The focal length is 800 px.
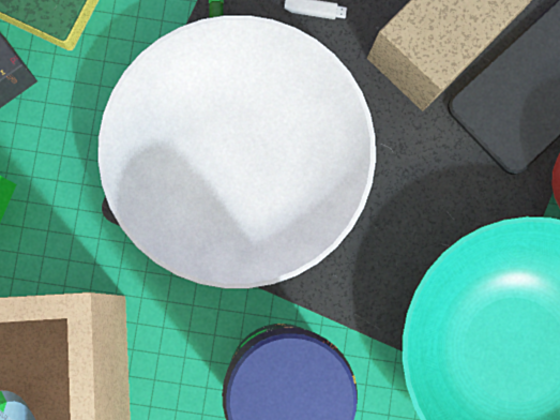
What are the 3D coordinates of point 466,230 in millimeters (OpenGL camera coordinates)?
(131, -15, -561)

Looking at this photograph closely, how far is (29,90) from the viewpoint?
563mm

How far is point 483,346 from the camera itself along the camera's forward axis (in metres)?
0.55

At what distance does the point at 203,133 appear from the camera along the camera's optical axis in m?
0.56

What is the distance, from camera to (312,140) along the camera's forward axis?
0.56 metres

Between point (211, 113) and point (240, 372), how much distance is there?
0.23 metres

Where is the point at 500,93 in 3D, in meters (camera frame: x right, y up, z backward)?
(0.155, 0.082, -0.566)

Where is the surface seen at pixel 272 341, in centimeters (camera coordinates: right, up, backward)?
(-0.4, -6.6, -39.8)

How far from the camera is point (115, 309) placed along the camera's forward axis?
1.650 ft

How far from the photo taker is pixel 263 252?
539 mm

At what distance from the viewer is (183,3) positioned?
575mm

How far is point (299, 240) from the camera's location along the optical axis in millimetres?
538

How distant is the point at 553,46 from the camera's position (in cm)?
57.1
